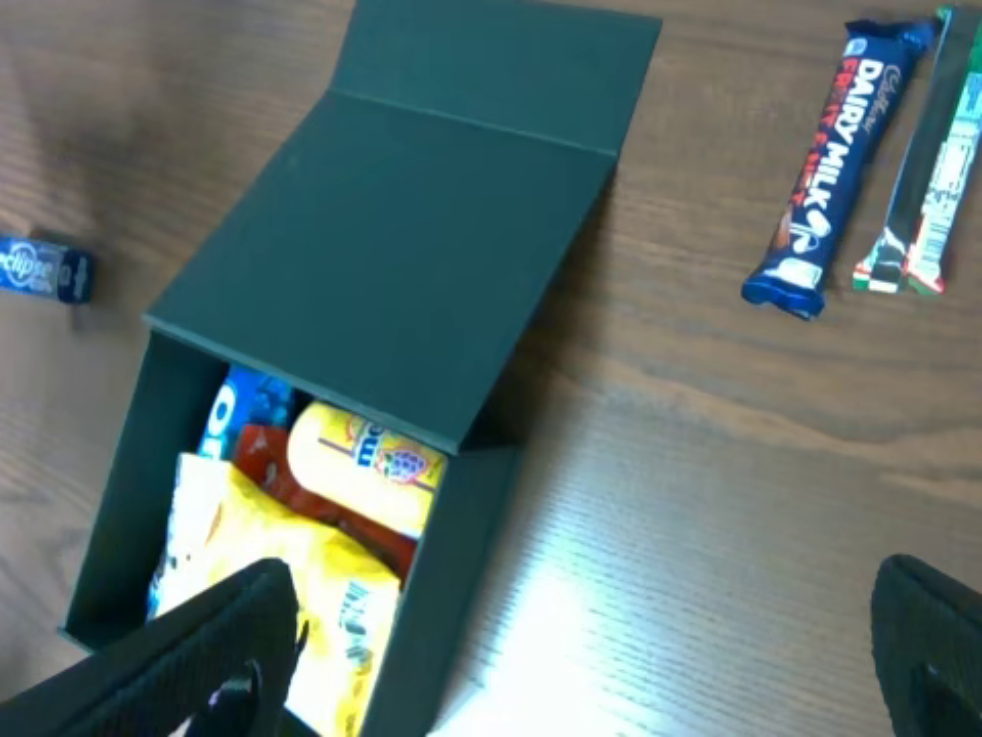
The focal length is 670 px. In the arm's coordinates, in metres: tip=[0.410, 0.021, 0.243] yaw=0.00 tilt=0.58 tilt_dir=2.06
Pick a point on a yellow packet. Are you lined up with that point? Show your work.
Yellow packet: at (234, 531)
Where the gripper would land: (724, 472)
Error right in the picture ≈ -0.249 m
Error up in the picture ≈ -0.035 m
Picture right, in the arm's axes = (cos(yaw), sin(yaw)) = (cos(0.00), sin(0.00)) = (1.000, 0.000)
Picture up, in the arm's axes = (-sin(yaw), cos(yaw)) = (0.000, 1.000)
Move = error right × picture right + error up × picture up = -0.249 × (1.000, 0.000) + (-0.035) × (0.000, 1.000) = (-0.249, -0.035) m
New position = tip + move = (0.410, 0.021) + (-0.249, -0.035) = (0.161, -0.014) m
Length of the move = √((-0.249)² + (-0.035)²) = 0.251 m
Lined up (within 0.02 m)? 0.251 ≥ 0.02, so no
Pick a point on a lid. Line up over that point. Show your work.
Lid: at (365, 279)
Where the gripper would land: (724, 472)
Error right in the picture ≈ -0.177 m
Error up in the picture ≈ 0.097 m
Picture right, in the arm's axes = (cos(yaw), sin(yaw)) = (cos(0.00), sin(0.00)) = (1.000, 0.000)
Picture up, in the arm's axes = (-sin(yaw), cos(yaw)) = (0.000, 1.000)
Move = error right × picture right + error up × picture up = -0.177 × (1.000, 0.000) + 0.097 × (0.000, 1.000) = (-0.177, 0.097) m
New position = tip + move = (0.410, 0.021) + (-0.177, 0.097) = (0.233, 0.118) m
Length of the move = √((-0.177)² + 0.097²) = 0.202 m
Lined up to begin with (within 0.02 m)? 0.202 ≥ 0.02, so no
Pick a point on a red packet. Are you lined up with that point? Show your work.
Red packet: at (264, 441)
Where the gripper would land: (724, 472)
Error right in the picture ≈ -0.259 m
Error up in the picture ≈ 0.012 m
Picture right, in the arm's axes = (cos(yaw), sin(yaw)) = (cos(0.00), sin(0.00)) = (1.000, 0.000)
Picture up, in the arm's axes = (-sin(yaw), cos(yaw)) = (0.000, 1.000)
Move = error right × picture right + error up × picture up = -0.259 × (1.000, 0.000) + 0.012 × (0.000, 1.000) = (-0.259, 0.012) m
New position = tip + move = (0.410, 0.021) + (-0.259, 0.012) = (0.151, 0.033) m
Length of the move = √((-0.259)² + 0.012²) = 0.259 m
Lined up (within 0.02 m)? 0.259 ≥ 0.02, so no
